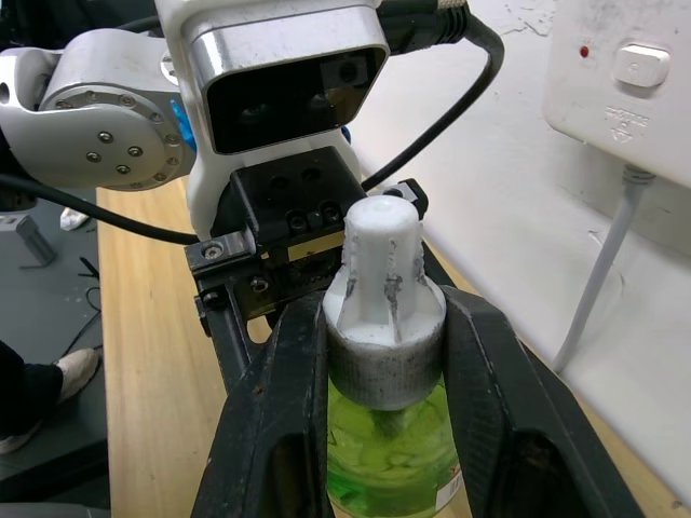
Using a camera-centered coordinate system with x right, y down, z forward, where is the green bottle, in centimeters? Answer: [1.1, 4.9, 10.3]
